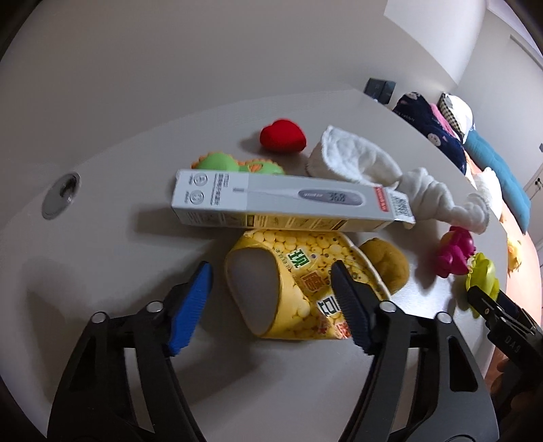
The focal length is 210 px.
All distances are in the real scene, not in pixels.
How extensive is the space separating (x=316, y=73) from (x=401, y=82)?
17.44 inches

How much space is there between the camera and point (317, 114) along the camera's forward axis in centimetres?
28.4

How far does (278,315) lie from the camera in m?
0.093

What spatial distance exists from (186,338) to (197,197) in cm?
7.4

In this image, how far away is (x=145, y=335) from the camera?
0.055 meters

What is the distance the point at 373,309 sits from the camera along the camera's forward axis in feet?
0.236

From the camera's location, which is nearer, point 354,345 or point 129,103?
point 354,345

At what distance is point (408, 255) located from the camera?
16.6 centimetres

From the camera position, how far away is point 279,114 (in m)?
0.265

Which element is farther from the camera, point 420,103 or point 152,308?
point 420,103

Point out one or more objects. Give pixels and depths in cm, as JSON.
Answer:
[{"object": "grey table", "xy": [102, 254], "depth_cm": 12.4}, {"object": "red heart", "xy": [282, 136], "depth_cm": 19.4}, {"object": "grey thermometer box", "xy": [288, 203], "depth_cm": 11.7}, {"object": "brown plush", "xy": [384, 268], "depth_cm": 12.7}, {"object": "crushed yellow paper cup", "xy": [304, 285], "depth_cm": 11.3}, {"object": "green toy", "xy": [224, 163], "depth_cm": 15.3}]

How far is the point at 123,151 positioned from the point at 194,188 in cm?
15.9

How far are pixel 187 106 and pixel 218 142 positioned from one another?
0.066 meters

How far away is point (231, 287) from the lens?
11.6 centimetres

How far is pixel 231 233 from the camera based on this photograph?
0.154 m

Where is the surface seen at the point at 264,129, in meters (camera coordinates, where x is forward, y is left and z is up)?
(0.204, 0.009, 0.089)

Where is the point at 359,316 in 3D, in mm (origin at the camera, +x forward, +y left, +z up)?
(72, -35, -40)

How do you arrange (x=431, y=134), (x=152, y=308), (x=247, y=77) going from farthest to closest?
1. (x=431, y=134)
2. (x=247, y=77)
3. (x=152, y=308)
